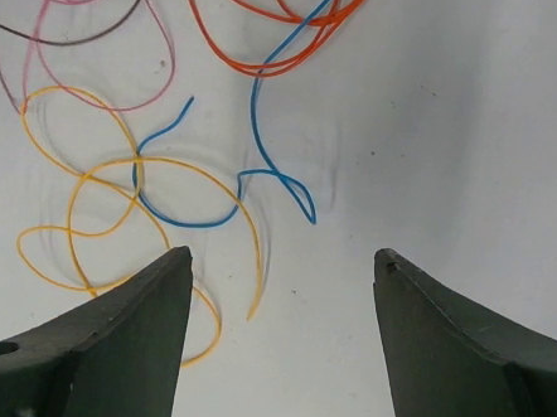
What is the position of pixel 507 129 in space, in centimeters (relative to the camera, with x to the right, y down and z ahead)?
(9.9, -3.4, 21.0)

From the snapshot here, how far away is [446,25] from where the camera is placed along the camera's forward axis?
0.21m

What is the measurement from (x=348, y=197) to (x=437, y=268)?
55 mm

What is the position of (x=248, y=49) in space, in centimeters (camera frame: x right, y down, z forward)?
(-1.5, -8.1, 24.9)

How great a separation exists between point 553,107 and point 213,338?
0.22 meters

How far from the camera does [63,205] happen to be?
12.81 inches

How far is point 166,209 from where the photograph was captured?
293mm

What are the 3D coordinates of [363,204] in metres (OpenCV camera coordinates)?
(0.042, -0.002, 0.244)

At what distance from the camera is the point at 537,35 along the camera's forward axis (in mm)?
197

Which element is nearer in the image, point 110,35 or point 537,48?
point 537,48

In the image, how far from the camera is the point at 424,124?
0.733 ft

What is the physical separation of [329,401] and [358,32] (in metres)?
0.20

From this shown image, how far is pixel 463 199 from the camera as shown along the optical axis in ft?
0.73

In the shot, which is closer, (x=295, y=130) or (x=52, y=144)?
(x=295, y=130)

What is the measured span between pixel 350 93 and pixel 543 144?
0.286 ft

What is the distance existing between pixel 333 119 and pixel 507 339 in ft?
0.57

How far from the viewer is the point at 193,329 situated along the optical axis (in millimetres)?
306

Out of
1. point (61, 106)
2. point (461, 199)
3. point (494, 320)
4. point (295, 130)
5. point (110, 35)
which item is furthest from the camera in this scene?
point (61, 106)

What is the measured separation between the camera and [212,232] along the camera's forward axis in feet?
0.93

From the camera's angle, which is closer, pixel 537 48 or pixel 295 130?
pixel 537 48

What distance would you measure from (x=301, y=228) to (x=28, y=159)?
0.646 feet

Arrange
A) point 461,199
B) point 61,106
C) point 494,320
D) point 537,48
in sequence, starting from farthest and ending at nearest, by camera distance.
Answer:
1. point 61,106
2. point 461,199
3. point 537,48
4. point 494,320

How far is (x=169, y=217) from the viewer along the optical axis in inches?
11.54
